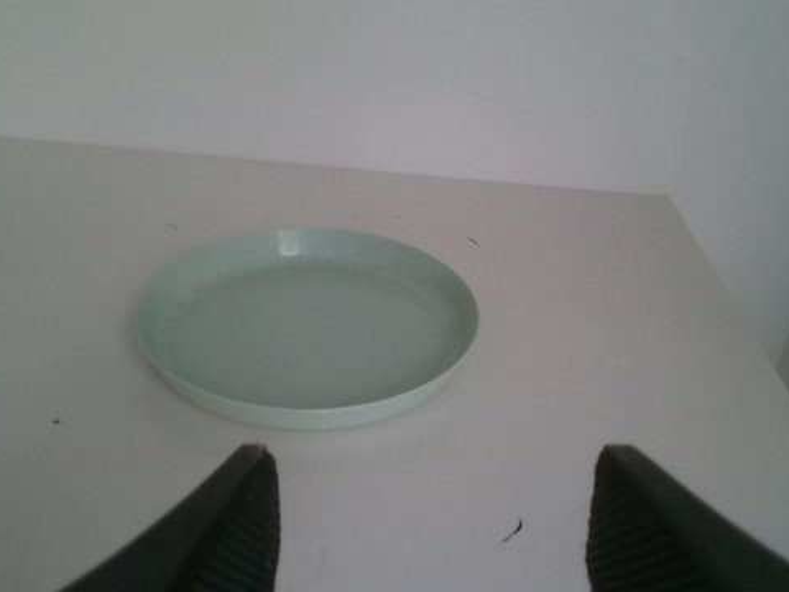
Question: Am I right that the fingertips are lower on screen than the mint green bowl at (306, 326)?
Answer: yes

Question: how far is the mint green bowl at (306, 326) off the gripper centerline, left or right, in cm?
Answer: 5.9 centimeters left

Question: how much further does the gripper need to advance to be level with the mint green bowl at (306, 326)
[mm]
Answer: 287 millimeters

